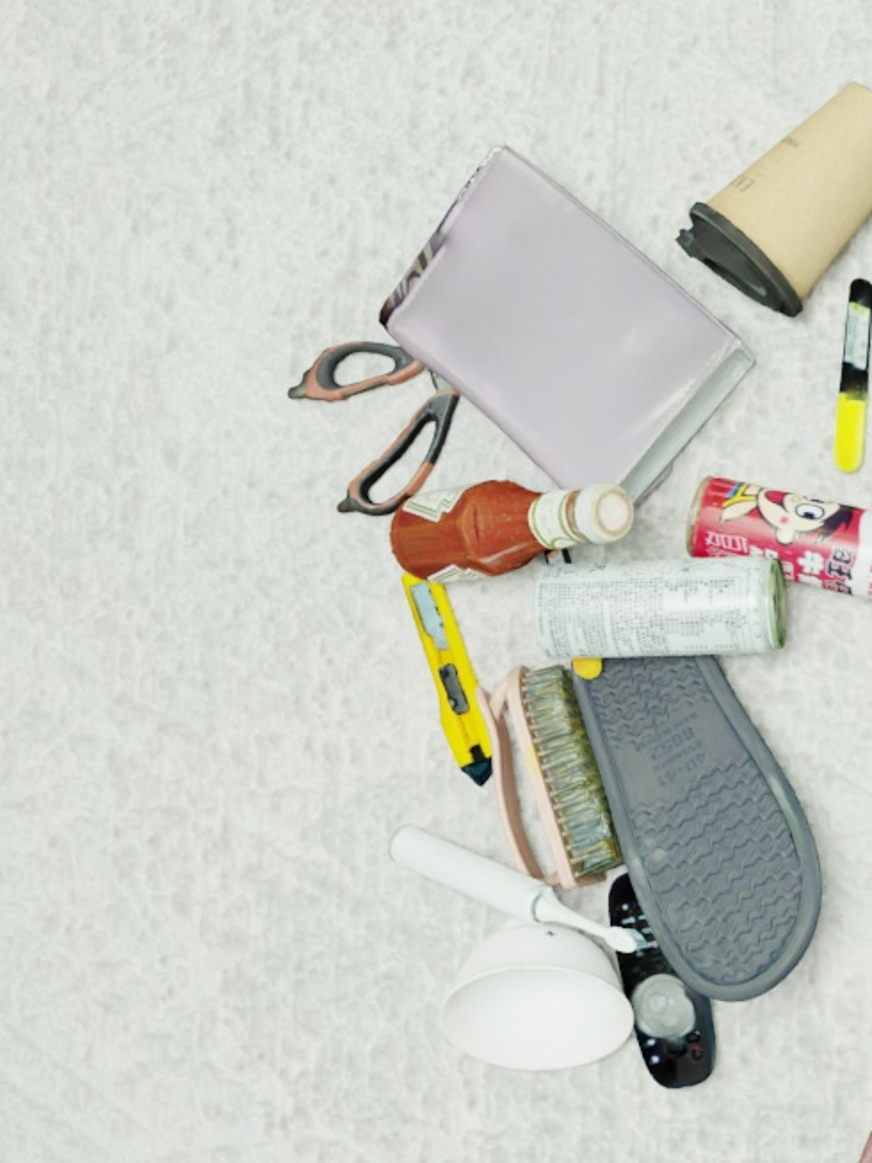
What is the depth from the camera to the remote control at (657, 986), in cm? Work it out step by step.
Edges: (628, 875), (682, 1087)
Actual size parallel to the image plane ≈ 13.7 cm
Apparent size = √((682 − 628)² + (1087 − 875)²) = 219 px
Focal length ≈ 1630 px
Depth = focal length × actual size / apparent size = 1630 × 13.7 / 219 = 102.0 cm
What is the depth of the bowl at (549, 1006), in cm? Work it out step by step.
Edges: (442, 1013), (633, 1013)
Actual size parallel to the image plane ≈ 11.8 cm
Apparent size = 633 − 442 = 191 px
Depth = focal length × actual size / apparent size = 1630 × 11.8 / 191 = 100.7 cm
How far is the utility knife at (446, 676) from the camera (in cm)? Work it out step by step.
Edges: (424, 580), (483, 784)
Actual size parallel to the image plane ≈ 14.1 cm
Apparent size = √((483 − 424)² + (784 − 580)²) = 212 px
Depth = focal length × actual size / apparent size = 1630 × 14.1 / 212 = 108.4 cm
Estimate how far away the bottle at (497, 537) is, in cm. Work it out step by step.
Edges: (392, 551), (633, 500)
Actual size parallel to the image plane ≈ 15.1 cm
Apparent size = √((633 − 392)² + (551 − 500)²) = 246 px
Depth = focal length × actual size / apparent size = 1630 × 15.1 / 246 = 100.1 cm
